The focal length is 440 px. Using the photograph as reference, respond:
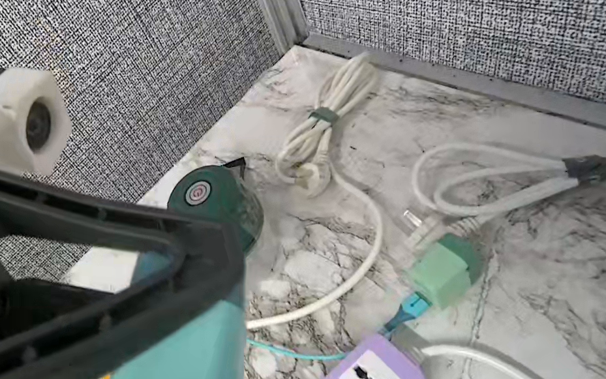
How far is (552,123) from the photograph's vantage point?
0.491m

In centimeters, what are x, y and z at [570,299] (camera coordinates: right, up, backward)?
(18.2, -7.4, -40.0)

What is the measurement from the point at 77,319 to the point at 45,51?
0.523 m

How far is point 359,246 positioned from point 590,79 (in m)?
0.249

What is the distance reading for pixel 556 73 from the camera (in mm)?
522

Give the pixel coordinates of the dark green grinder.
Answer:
[211,205]

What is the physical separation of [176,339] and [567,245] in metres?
0.397

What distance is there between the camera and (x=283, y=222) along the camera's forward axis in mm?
507

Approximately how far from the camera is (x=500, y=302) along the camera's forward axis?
0.410m

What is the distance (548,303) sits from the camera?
1.316 ft

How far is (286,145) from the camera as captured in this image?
549 mm

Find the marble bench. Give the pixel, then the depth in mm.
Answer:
[566,347], 381 mm

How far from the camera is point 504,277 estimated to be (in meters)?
0.419

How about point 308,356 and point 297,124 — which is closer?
point 308,356

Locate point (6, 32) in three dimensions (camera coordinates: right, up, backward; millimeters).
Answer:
(-346, 176, -442)

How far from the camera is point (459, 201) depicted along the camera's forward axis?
47.0 centimetres

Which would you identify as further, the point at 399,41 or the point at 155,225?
the point at 399,41

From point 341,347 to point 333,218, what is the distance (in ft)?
0.421

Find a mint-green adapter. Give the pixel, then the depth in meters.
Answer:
[445, 269], 0.394 meters

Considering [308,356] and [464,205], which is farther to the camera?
[464,205]
